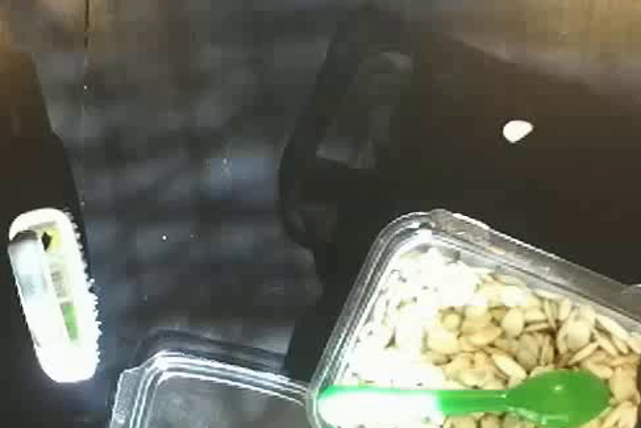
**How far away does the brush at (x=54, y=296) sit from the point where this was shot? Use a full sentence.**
Relative to the camera, the brush at (x=54, y=296) sits at a depth of 54cm.

